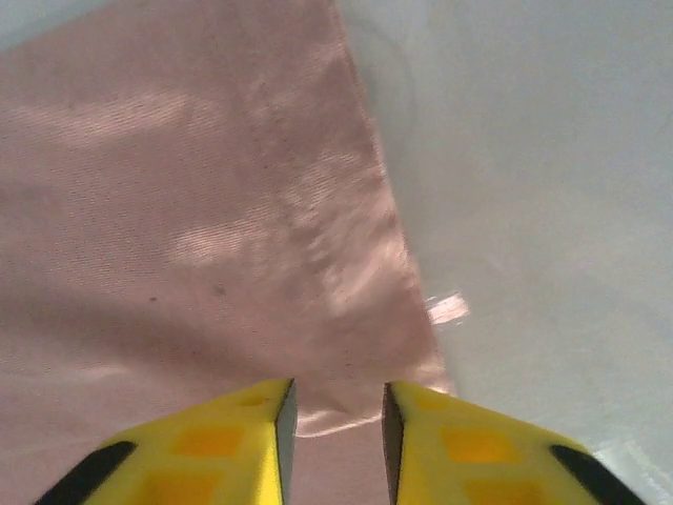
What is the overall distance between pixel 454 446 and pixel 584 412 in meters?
0.108

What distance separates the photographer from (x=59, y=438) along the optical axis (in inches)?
5.72

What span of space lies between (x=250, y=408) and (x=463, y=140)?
0.090 metres

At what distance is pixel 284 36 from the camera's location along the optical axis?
108 mm

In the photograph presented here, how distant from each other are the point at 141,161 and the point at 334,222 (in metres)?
0.058

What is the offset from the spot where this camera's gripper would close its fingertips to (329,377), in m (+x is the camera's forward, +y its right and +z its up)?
(0.047, -0.003, -0.009)

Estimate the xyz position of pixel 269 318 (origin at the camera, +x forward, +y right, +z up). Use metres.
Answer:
(0.133, -0.021, -0.021)

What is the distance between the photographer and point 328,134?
116mm

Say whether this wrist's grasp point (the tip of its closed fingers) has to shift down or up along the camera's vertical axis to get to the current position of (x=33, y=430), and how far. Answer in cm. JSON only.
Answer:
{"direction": "down", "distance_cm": 2.9}

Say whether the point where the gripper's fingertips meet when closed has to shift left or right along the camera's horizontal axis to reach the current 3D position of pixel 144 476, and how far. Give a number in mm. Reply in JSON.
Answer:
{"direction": "left", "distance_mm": 28}

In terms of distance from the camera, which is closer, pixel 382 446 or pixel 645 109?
pixel 645 109

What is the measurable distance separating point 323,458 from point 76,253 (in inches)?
4.32

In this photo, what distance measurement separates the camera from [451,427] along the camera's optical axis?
7.1cm

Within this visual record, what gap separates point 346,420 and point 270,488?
0.080 meters

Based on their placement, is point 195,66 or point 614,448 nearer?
point 195,66

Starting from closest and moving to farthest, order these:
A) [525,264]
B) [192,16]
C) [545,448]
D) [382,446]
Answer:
[545,448] < [192,16] < [525,264] < [382,446]

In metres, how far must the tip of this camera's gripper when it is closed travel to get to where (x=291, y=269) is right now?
0.047

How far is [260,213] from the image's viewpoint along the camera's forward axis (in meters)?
0.122

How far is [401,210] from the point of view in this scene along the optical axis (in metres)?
0.124

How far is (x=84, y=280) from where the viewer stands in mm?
127

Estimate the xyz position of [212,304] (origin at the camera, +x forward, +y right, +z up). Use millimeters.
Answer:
(131, -39, -16)

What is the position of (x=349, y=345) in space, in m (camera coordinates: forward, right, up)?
(0.138, 0.005, -0.031)

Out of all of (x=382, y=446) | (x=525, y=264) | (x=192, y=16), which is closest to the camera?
(x=192, y=16)

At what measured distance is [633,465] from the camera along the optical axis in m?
0.159

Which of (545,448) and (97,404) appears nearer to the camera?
(545,448)

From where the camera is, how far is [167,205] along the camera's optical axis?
0.121 metres
